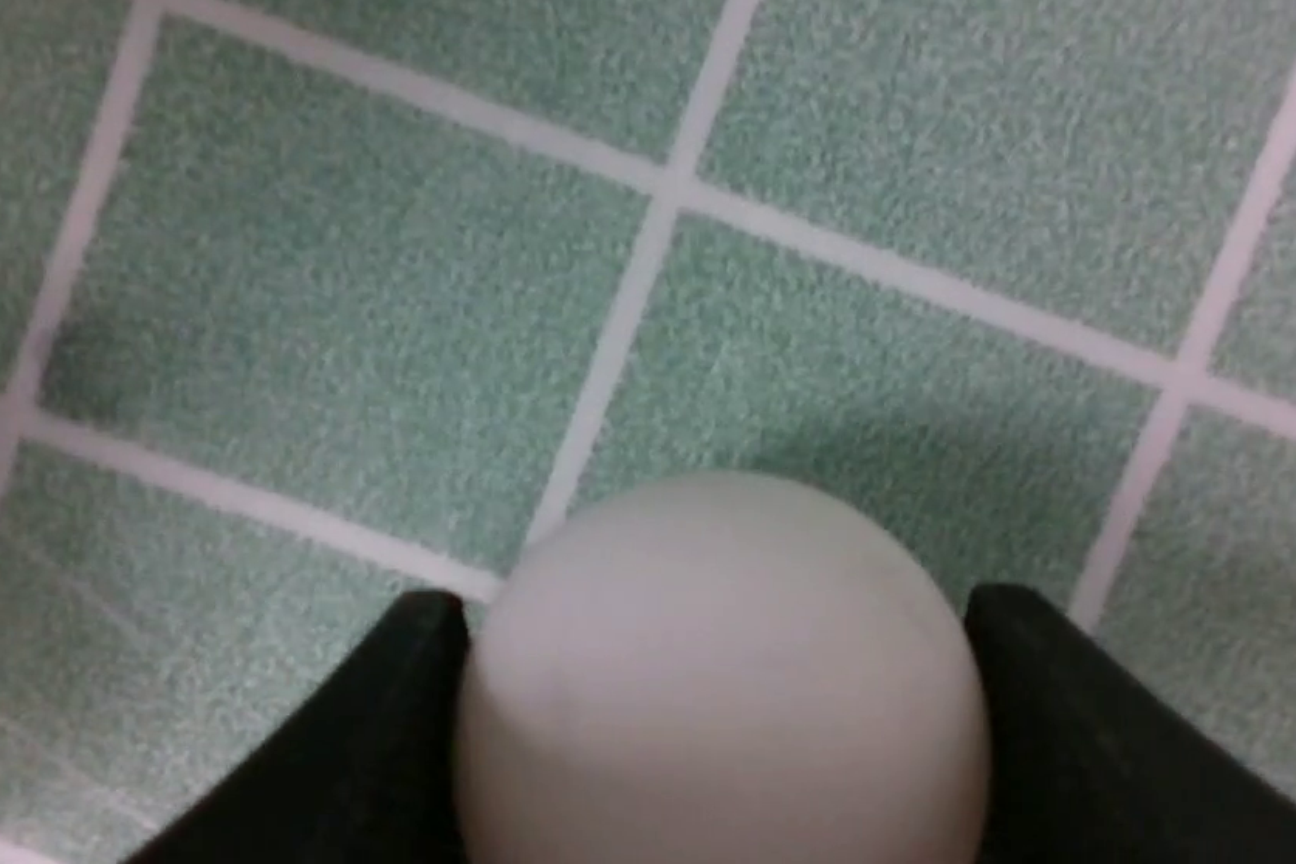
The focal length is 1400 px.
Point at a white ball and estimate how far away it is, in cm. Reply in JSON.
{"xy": [722, 714], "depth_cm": 9.0}
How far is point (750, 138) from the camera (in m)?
0.121
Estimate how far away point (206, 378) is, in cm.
12.3
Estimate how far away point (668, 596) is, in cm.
9.5
